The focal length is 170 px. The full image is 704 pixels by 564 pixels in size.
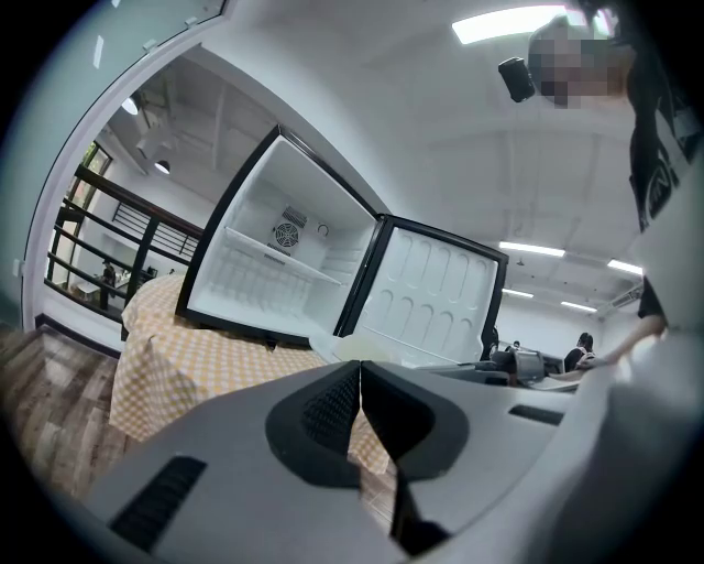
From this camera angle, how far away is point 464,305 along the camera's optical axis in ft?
1.375

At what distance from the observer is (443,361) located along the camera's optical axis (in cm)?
39.3

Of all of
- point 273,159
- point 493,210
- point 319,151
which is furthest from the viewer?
point 493,210

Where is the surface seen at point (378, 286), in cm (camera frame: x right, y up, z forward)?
(7.2, -1.7, 47.6)

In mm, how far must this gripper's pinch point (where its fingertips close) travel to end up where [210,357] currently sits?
289

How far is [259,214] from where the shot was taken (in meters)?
0.477

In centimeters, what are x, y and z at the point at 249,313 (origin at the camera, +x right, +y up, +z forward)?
(-26.3, -8.1, 37.3)

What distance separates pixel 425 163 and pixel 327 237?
9.304 feet

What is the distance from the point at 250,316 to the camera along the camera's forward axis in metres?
0.361

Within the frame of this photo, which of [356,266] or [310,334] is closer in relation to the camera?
[310,334]

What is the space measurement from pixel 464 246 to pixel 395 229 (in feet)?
0.717

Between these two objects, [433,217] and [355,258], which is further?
[433,217]

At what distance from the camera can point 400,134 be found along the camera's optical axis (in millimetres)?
1905

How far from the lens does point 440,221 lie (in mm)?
3281

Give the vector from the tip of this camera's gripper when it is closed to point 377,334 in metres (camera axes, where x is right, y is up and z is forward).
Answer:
(0.059, -0.097, 0.344)

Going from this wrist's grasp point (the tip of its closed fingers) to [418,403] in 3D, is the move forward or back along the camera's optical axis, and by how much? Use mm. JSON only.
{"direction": "back", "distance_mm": 51}

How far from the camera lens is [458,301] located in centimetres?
42.6

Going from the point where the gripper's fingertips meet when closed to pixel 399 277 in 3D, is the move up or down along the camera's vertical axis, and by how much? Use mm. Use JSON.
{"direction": "up", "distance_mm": 65}

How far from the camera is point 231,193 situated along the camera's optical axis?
26.1 cm

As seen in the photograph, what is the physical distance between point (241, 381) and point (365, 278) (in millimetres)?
384

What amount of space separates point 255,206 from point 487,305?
76.2 cm

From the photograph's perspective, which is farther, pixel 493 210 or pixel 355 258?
pixel 493 210

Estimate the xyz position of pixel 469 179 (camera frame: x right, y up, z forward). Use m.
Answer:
(1.981, 1.761, 2.256)

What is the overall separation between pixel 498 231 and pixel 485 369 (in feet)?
14.243

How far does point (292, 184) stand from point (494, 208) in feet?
12.254

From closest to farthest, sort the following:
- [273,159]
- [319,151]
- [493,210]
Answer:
[273,159] < [319,151] < [493,210]

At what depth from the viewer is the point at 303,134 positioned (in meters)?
1.213
